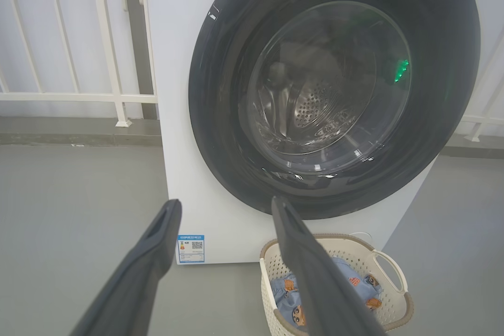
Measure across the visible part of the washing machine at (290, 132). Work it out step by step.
Physical size ~ 52.7 cm
Endpoints: (161, 132), (452, 132)
Size in the image = 452 - 161 = 291 px
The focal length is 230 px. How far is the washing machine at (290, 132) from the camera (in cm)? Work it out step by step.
Depth = focal length * physical size / size in the image = 230 * 52.7 / 291 = 41.7 cm
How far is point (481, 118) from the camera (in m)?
1.296
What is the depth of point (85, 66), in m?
1.049
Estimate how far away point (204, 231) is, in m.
0.539
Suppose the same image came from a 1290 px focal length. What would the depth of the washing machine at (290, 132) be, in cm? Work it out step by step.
Depth = focal length * physical size / size in the image = 1290 * 52.7 / 291 = 233.6 cm
